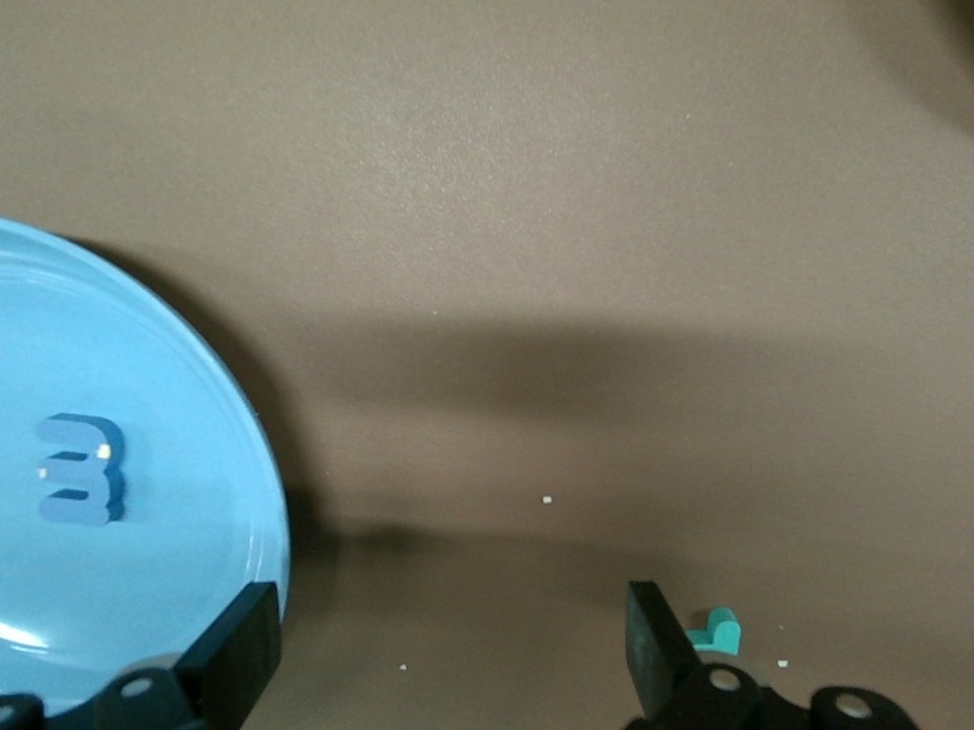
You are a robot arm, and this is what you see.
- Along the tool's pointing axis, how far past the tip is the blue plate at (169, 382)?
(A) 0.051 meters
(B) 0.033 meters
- (B)
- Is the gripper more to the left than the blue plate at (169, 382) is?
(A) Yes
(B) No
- (B)
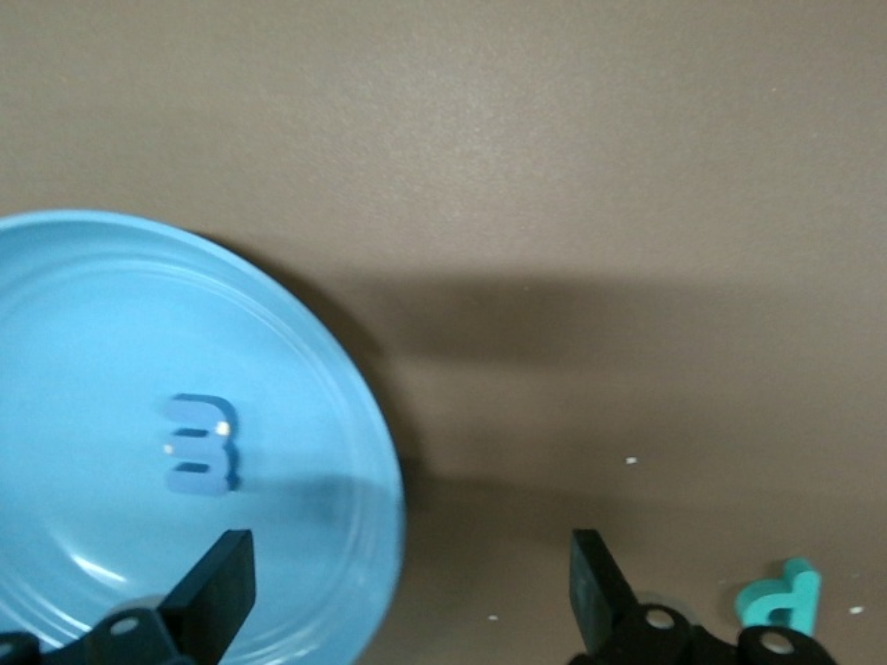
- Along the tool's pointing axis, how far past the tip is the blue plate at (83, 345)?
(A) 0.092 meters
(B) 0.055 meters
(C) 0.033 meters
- (C)
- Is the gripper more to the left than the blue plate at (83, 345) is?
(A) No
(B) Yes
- (A)
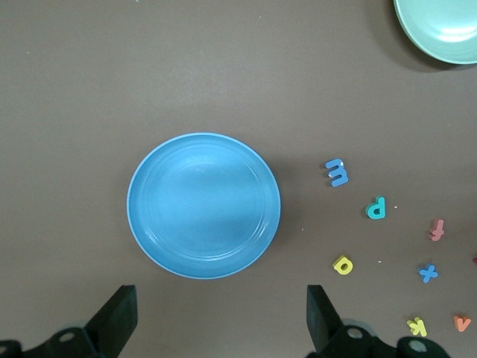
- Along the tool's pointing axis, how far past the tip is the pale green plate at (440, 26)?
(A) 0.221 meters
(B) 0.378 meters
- (A)
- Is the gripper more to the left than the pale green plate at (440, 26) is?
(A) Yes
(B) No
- (A)
